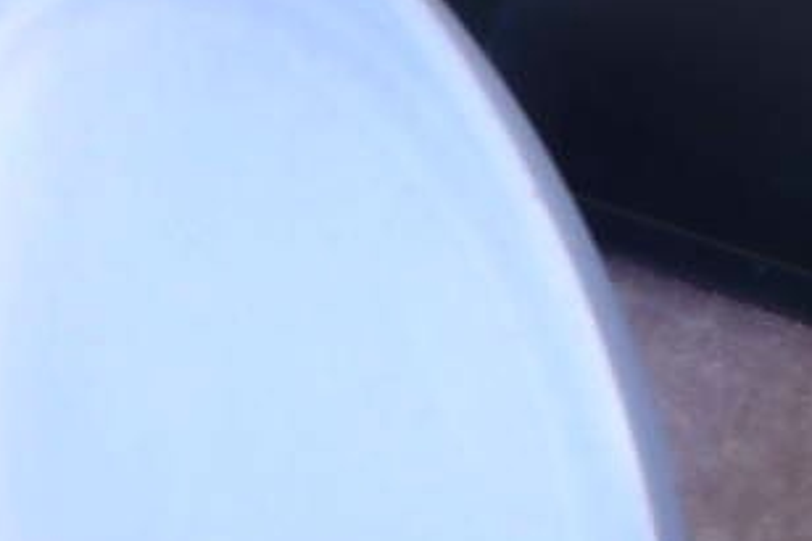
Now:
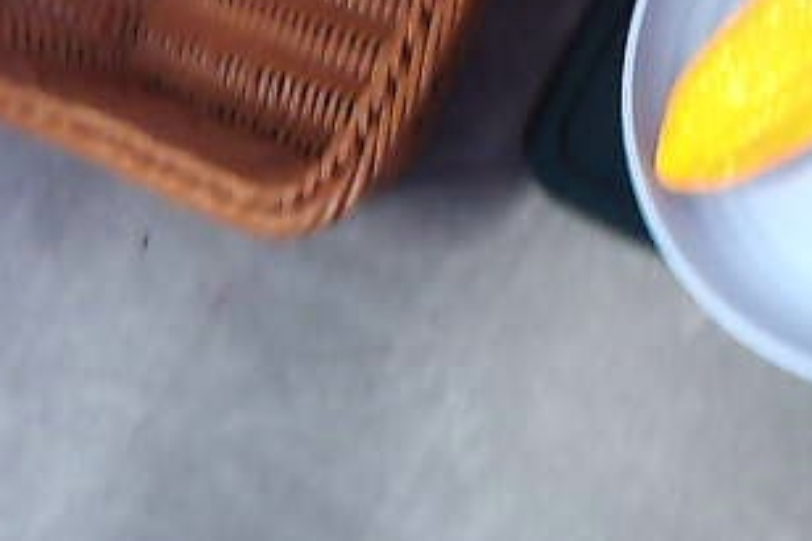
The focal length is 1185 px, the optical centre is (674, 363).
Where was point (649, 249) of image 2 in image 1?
hidden
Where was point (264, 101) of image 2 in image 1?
hidden
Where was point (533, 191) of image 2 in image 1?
hidden
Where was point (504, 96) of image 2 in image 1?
hidden
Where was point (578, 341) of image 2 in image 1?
hidden
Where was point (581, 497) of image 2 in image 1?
hidden
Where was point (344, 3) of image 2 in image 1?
out of view
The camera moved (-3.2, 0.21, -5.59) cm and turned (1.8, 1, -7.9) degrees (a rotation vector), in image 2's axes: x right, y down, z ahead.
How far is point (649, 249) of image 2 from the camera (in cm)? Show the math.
Same point in image 1: hidden, so can't triangulate
Estimated depth ~ 37.3 cm
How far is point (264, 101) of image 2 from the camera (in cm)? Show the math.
Same point in image 1: hidden, so can't triangulate
Estimated depth ~ 41.8 cm
